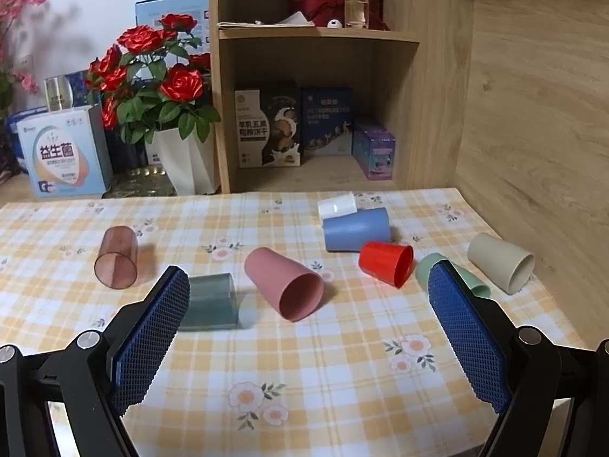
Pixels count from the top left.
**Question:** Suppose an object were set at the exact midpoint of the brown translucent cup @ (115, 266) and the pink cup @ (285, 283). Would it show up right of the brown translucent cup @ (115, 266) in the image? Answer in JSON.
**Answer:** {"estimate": "yes"}

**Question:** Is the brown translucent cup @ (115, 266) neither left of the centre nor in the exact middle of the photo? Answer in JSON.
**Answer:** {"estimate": "no"}

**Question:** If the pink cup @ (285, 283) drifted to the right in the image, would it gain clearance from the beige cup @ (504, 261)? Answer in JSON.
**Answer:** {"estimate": "no"}

